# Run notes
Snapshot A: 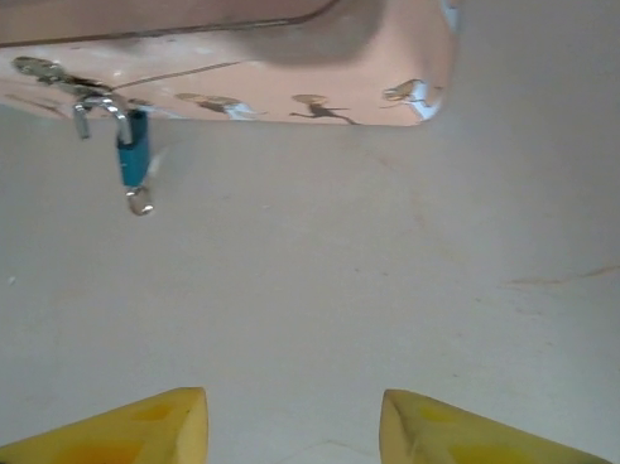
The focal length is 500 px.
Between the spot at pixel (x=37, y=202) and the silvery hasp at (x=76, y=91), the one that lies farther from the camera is the spot at pixel (x=37, y=202).
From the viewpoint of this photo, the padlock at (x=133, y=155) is 205 millimetres away.
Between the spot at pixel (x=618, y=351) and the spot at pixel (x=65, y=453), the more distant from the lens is the spot at pixel (x=618, y=351).
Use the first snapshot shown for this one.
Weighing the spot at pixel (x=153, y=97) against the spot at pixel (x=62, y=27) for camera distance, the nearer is the spot at pixel (x=62, y=27).
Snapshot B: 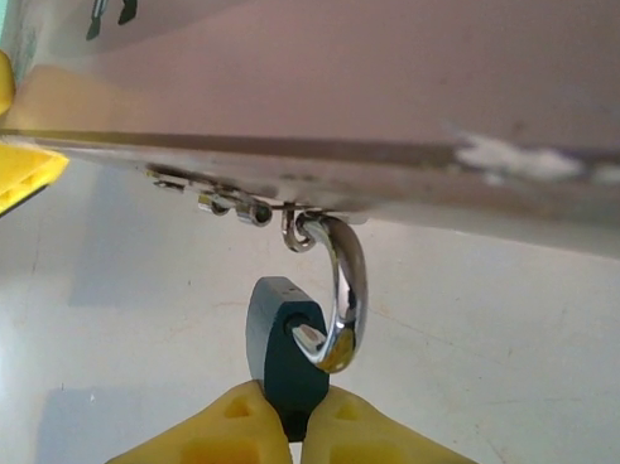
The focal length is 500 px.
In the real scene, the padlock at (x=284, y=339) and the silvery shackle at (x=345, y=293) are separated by 19 millimetres, point to point.
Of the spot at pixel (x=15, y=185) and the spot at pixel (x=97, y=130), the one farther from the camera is the spot at pixel (x=15, y=185).
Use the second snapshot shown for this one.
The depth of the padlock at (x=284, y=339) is 88 millimetres.
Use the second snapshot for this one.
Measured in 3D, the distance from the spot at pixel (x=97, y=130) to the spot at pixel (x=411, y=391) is 93 millimetres.
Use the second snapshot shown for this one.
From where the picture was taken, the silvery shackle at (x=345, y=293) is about 75 millimetres away.
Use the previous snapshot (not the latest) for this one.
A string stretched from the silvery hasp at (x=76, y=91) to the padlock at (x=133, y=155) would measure 33 millimetres.
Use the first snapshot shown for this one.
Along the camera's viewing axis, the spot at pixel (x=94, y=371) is 244 millimetres out.
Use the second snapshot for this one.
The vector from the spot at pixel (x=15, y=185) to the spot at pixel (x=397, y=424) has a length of 155 millimetres.
